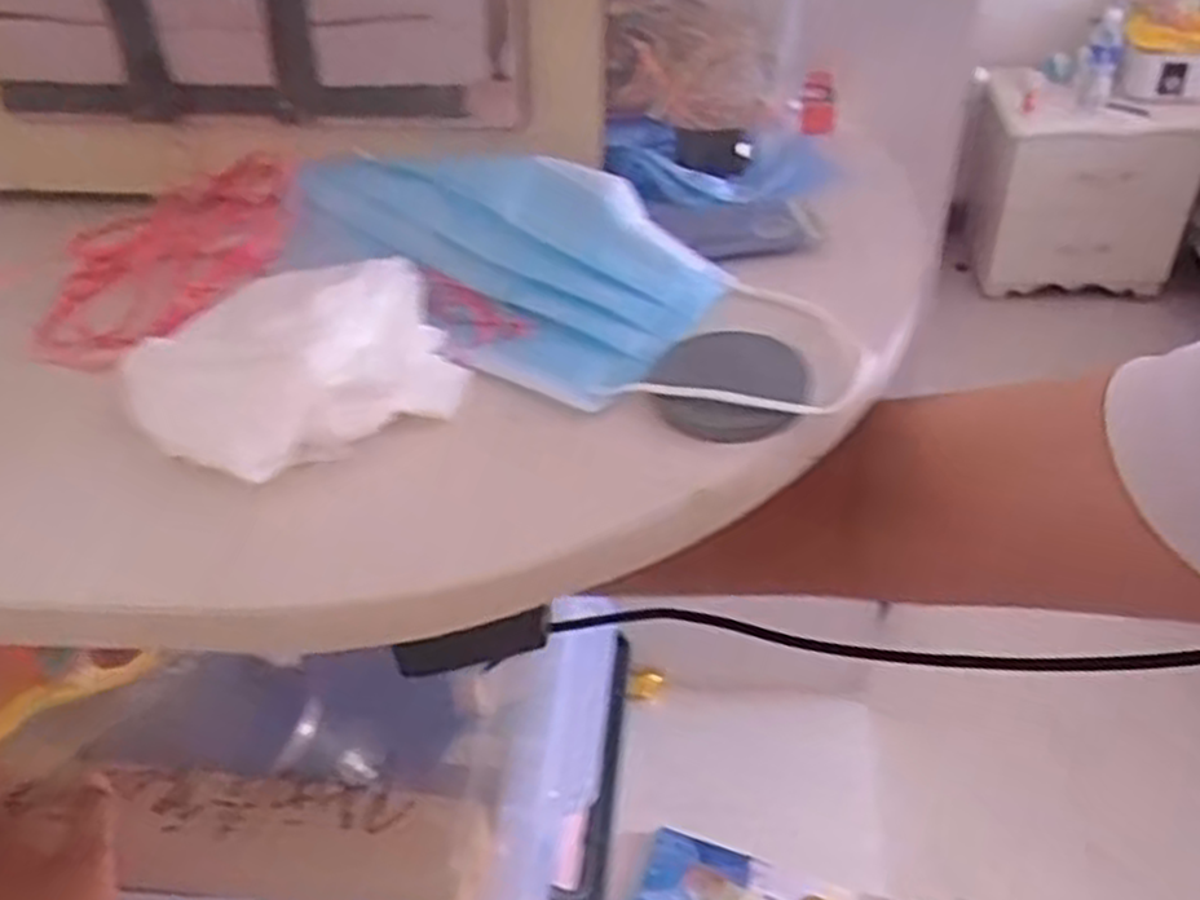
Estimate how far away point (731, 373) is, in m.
0.292
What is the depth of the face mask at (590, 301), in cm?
33.0
